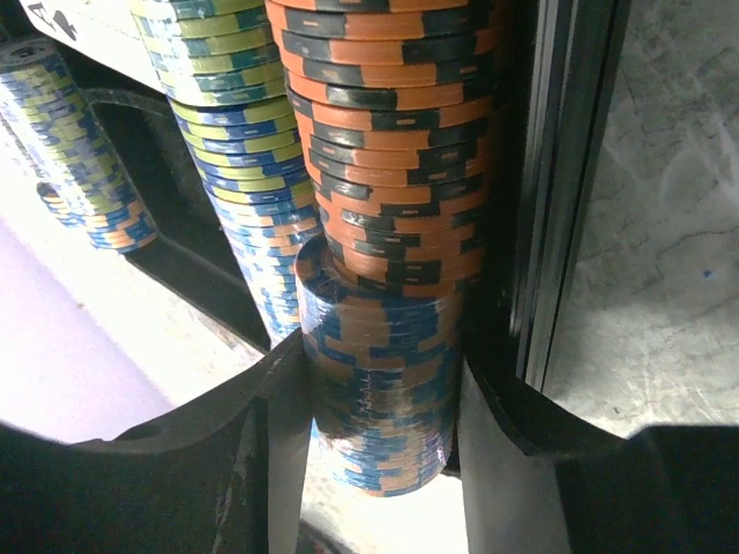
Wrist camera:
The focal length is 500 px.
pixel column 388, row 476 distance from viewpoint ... 13.1 cm
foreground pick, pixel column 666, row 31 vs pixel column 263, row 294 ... Pixel column 666, row 31
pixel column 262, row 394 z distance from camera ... 9.4 cm
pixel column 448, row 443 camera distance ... 13.6 cm
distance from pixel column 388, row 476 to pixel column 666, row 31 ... 11.5 cm
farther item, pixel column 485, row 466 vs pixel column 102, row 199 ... Pixel column 102, row 199
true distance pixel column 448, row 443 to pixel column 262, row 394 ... 6.3 cm
